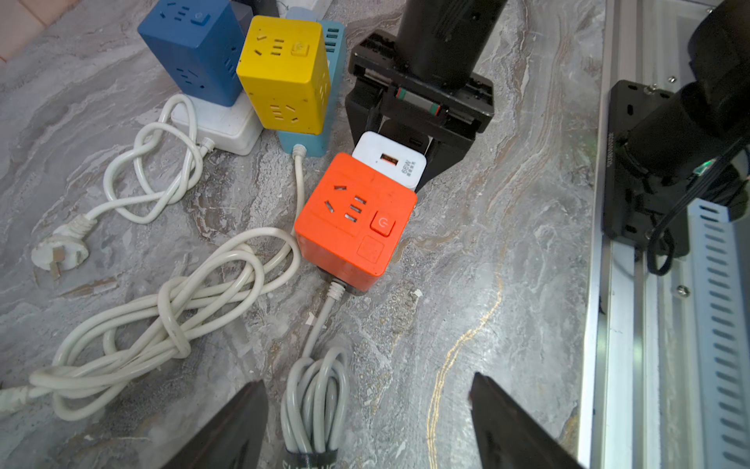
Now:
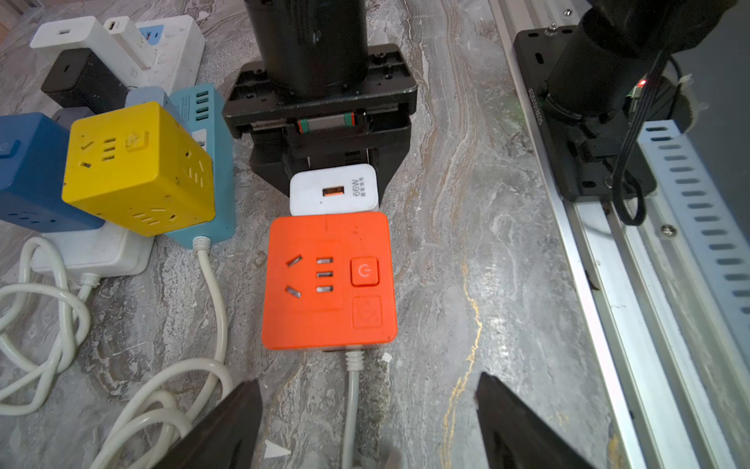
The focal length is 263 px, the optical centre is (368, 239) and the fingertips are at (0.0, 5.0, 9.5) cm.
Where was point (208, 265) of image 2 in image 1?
[301, 170]
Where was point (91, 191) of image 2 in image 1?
[256, 73]
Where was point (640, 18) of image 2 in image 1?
[736, 103]
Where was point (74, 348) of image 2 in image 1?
[185, 190]
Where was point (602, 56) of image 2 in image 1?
[688, 126]
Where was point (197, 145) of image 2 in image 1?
[327, 70]
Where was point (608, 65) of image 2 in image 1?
[689, 136]
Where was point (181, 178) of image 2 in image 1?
[317, 91]
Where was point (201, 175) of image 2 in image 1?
[323, 95]
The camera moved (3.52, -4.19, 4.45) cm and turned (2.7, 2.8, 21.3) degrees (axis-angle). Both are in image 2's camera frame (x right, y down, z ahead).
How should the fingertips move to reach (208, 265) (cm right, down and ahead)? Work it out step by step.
Same point in image 1: (301, 170)
Lens distortion: small
With the camera's turn undone = (301, 170) rotated by (-2.7, -2.8, -21.3) degrees = (270, 213)
Parallax in x = 270 − 208 = 62 px
Pixels from centre = 270 − 368 = -98 px
Depth = (focal length × move right − pixels from centre × move ahead) / parallax = (263 × 3.52 − (-98) × 4.45) / 62 = (925.76 − (-436.1)) / 62 = 1361.86 / 62 = 22.0 cm
Right of the camera ≈ -13.4 cm
Down from the camera ≈ 2.0 cm
From the fingertips = (right, down, depth) − fingertips = (-13.4, 2.0, 22.0) − (0.0, 5.0, 9.5) = (-13.4, -3.0, 12.5) cm
Between the fingers? no
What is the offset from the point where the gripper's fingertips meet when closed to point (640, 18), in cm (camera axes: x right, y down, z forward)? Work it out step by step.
Same point in image 1: (736, 103)
Lens distortion: small, but non-square pixels can throw off triangulation
Depth by eye ≈ 16.2 cm
Right of the camera ≈ 16.8 cm
Down from the camera ≈ -12.7 cm
From the fingertips = (right, down, depth) − fingertips = (16.8, -12.7, 16.2) − (0.0, 5.0, 9.5) = (16.8, -17.7, 6.7) cm
Between the fingers? no
